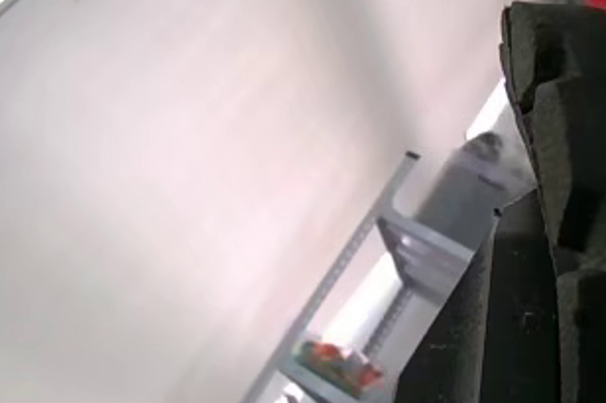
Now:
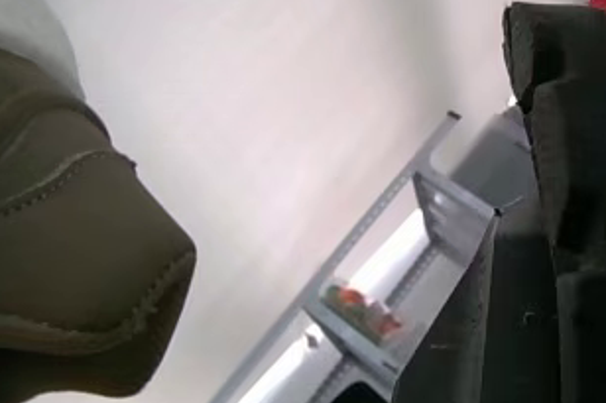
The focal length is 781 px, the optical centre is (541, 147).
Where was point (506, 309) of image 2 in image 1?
on the gripper
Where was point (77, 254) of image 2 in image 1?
out of view
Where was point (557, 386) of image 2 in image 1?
on the gripper
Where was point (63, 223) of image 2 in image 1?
out of view
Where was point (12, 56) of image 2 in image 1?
out of view
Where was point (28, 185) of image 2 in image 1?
out of view
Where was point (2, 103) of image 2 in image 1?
out of view
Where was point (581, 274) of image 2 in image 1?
on the gripper
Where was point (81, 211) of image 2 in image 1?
out of view
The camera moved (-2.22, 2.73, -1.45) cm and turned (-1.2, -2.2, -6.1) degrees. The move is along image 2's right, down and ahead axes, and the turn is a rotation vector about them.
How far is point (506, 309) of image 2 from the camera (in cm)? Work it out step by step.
Match in image 1: it moves with the camera, so can't triangulate
Depth by eye: about 7.0 cm
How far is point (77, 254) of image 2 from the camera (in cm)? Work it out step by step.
Match in image 1: out of view, so can't triangulate
Depth by eye: about 13.5 cm
